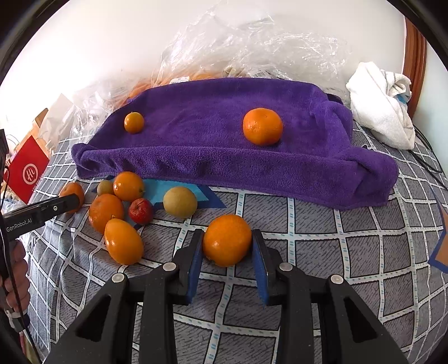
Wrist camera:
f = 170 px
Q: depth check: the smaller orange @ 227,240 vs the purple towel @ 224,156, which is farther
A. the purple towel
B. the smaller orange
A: A
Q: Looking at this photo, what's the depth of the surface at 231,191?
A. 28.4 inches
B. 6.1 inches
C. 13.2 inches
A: B
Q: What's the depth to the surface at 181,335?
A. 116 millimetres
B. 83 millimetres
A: B
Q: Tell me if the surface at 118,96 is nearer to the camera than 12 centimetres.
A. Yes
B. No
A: B
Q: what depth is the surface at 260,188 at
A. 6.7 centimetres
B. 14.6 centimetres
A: B
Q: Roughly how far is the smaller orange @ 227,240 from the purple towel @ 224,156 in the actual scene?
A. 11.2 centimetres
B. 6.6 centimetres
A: B
